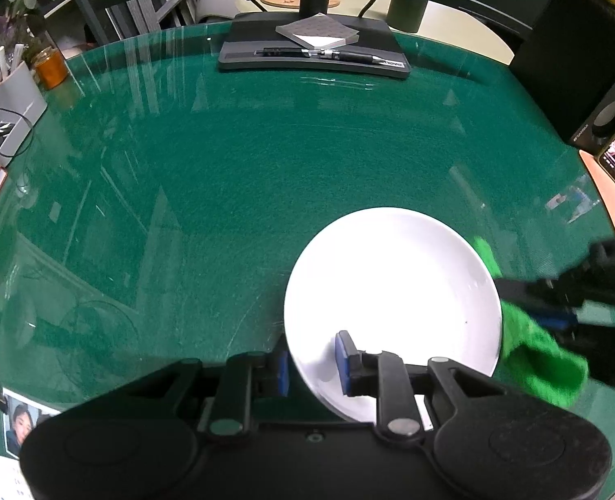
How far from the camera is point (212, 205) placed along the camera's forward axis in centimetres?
19.8

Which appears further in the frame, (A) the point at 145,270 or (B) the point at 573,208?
(B) the point at 573,208

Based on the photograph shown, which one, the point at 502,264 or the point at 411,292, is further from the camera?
the point at 502,264

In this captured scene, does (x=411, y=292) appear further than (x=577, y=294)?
Yes

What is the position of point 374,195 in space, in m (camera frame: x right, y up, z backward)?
(0.047, 0.039, -0.210)

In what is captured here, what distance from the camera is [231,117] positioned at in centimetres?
23.6

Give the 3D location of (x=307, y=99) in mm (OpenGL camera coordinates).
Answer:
(-1, 136, -252)

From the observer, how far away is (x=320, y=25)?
289 millimetres

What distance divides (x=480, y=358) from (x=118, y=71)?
0.450 meters

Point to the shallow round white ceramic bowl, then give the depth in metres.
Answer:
(393, 295), 0.150 metres

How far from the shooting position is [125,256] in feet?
0.583

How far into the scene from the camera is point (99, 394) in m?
0.138

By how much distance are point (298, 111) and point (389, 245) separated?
6.24 inches

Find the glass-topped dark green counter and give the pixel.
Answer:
[229,181]

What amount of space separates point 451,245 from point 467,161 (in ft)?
0.457

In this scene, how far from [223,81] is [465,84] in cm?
28.5

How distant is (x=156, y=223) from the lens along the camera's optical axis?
0.189 meters

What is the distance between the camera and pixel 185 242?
18.5 centimetres

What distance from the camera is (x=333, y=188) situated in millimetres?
210
